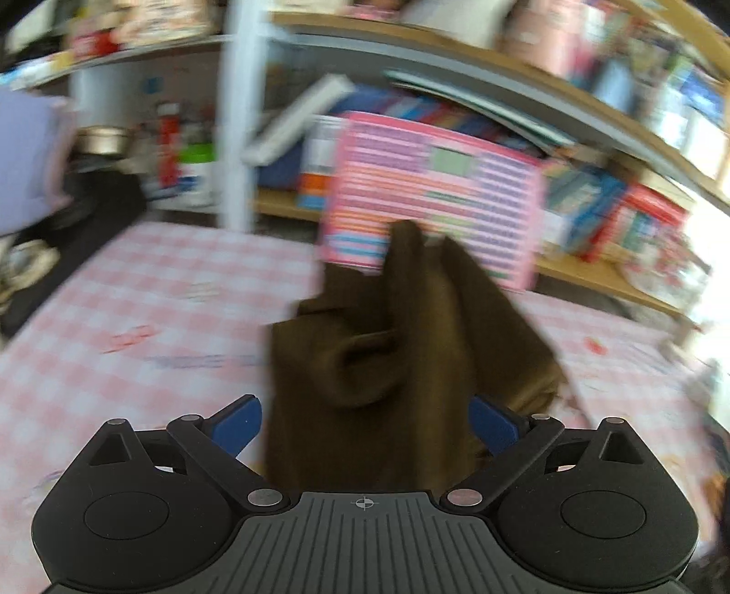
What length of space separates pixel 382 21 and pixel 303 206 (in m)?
0.295

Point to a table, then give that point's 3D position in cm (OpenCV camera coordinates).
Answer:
(114, 320), at (-27.7, 0.5, 30.2)

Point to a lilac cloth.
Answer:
(28, 160)

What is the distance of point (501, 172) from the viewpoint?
445 mm

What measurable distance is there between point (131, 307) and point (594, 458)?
0.416 metres

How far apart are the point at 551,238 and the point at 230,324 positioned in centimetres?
50.8

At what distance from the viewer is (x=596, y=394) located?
0.345 m

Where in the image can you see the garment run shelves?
[593, 132]

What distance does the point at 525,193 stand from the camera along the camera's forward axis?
17.90 inches

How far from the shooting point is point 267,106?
0.510 m

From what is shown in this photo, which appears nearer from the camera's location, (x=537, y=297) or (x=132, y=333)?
(x=132, y=333)

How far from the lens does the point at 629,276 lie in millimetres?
553

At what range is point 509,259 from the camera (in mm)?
476

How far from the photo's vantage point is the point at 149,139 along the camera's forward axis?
525mm

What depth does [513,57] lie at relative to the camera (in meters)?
0.320

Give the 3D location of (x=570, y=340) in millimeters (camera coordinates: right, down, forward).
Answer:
(293, 36, 425)

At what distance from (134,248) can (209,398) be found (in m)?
0.304

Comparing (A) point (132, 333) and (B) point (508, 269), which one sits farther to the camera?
(B) point (508, 269)

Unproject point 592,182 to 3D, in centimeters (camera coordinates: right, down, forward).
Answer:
(39.7, -23.1, 46.8)
